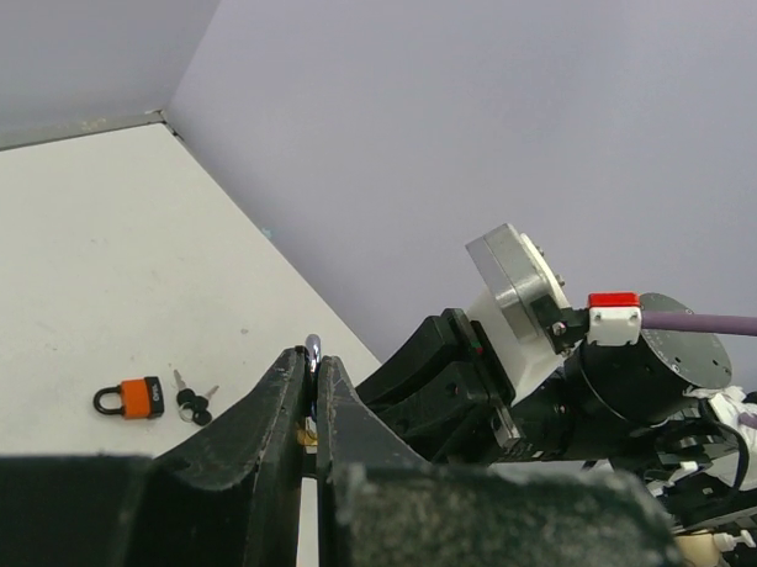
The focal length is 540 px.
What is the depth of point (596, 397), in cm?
27.7
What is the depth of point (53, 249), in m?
0.657
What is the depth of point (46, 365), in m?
0.572
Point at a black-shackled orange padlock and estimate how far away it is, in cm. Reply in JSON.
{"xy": [139, 393], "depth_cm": 59.4}
